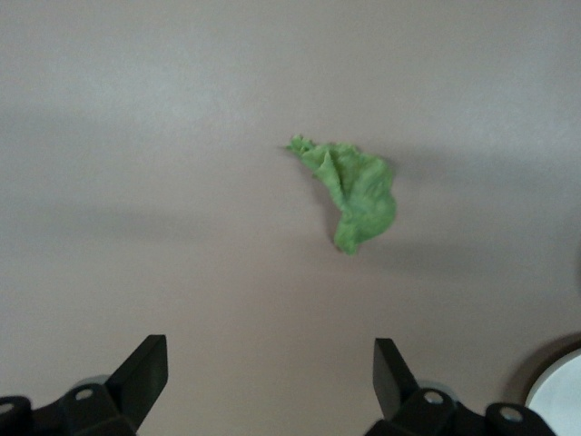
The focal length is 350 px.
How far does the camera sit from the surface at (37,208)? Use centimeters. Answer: 38.2 cm
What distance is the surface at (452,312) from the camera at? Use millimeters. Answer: 396 mm
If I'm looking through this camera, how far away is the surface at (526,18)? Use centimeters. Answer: 31.9 cm
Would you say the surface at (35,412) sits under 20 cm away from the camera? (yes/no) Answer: yes
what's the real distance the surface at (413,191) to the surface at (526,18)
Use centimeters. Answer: 18.3 cm
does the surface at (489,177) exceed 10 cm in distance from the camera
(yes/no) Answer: yes
